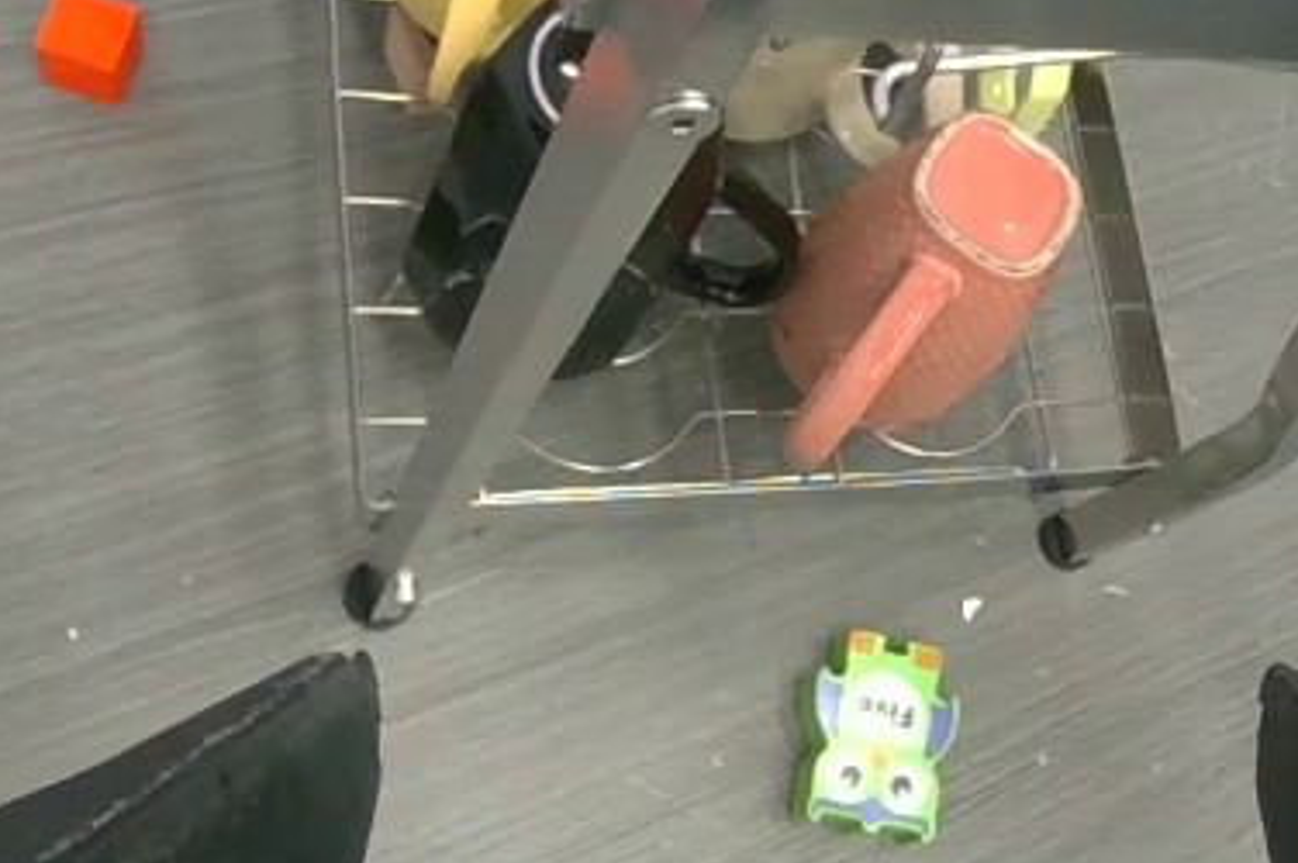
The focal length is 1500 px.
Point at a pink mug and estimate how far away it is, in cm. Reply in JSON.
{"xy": [933, 246], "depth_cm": 43.6}
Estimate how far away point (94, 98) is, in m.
0.507
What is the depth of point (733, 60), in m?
0.175
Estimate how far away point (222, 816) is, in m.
0.112
